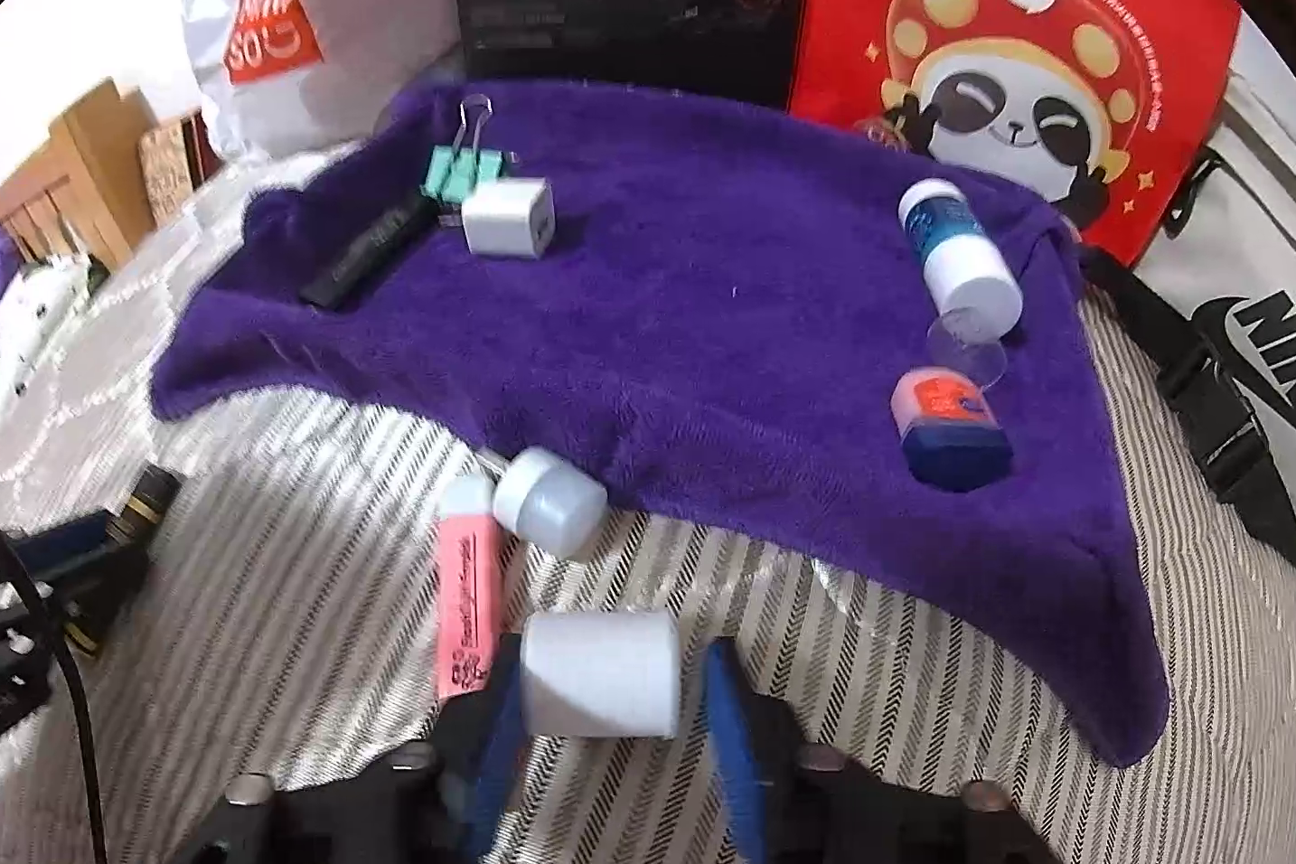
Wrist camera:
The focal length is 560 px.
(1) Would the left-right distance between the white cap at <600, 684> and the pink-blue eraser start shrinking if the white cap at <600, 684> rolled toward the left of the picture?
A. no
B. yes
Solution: A.
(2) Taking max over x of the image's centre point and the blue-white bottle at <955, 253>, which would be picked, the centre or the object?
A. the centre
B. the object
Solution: B.
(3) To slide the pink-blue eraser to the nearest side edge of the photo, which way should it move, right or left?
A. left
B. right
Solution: B.
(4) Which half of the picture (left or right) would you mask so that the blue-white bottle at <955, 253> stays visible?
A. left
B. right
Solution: A.
